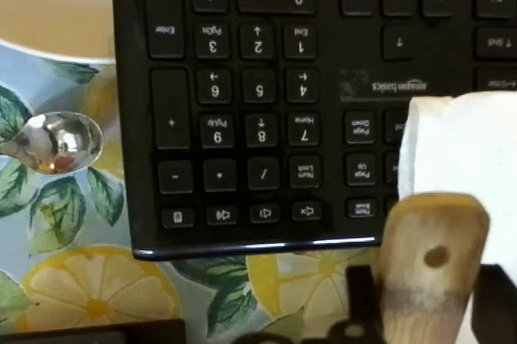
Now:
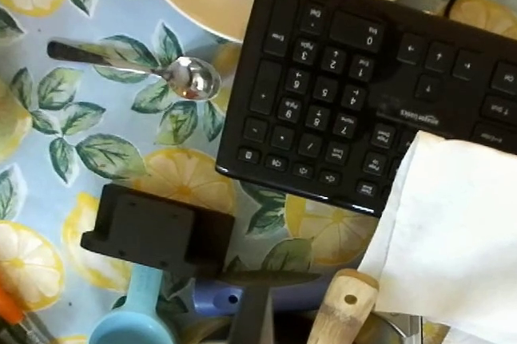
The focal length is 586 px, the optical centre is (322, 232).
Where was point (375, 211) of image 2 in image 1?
[379, 238]
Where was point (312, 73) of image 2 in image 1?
[233, 69]
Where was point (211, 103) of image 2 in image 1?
[96, 170]
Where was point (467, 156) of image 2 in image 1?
[489, 108]
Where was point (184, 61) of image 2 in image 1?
[37, 121]
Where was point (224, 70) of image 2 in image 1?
[101, 117]
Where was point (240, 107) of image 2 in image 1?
[142, 150]
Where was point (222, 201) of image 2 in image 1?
[158, 304]
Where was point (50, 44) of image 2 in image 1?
out of view
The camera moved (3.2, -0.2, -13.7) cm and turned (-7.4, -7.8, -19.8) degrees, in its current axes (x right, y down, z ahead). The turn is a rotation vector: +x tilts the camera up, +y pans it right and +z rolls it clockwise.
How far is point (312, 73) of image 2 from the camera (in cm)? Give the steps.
Match in image 1: (233, 69)
Lens distortion: small
With the camera's turn undone = (233, 69) rotated by (7.4, 7.8, 19.8) degrees = (386, -22)
Disparity in y = -22 − 73 = -95 px
Pixels from centre = -22 − 232 = -254 px
Depth = (focal length × move down − pixels from centre × move ahead) ÷ disparity = (586 × (-0.2) − (-254) × (-13.7)) ÷ (-95) = (-117.2 − 3479.8) ÷ (-95) = -3597 ÷ (-95) = 37.9 cm
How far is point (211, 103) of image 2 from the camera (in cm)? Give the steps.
Match in image 1: (96, 170)
Lens distortion: small
With the camera's turn undone = (96, 170) rotated by (7.4, 7.8, 19.8) degrees = (223, 38)
Disparity in y = 38 − 103 = -65 px
Pixels from centre = 38 − 232 = -194 px
Depth = (focal length × move down − pixels from centre × move ahead) ÷ disparity = (586 × (-0.2) − (-194) × (-13.7)) ÷ (-65) = (-117.2 − 2657.8) ÷ (-65) = -2775 ÷ (-65) = 42.7 cm
